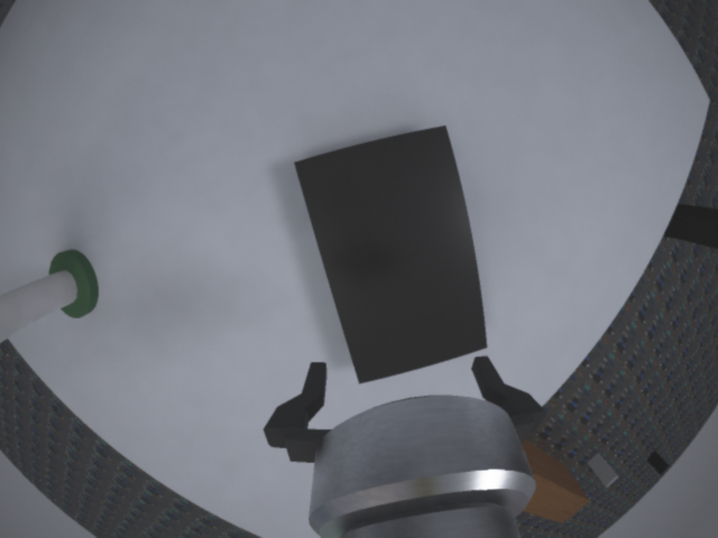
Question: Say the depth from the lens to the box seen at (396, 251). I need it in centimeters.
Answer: 27 cm.

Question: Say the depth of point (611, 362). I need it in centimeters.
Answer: 137 cm.

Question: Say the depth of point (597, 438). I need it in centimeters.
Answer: 152 cm.

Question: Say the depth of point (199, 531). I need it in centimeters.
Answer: 159 cm.

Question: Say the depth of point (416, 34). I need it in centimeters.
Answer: 26 cm.

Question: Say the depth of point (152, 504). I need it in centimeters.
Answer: 152 cm.

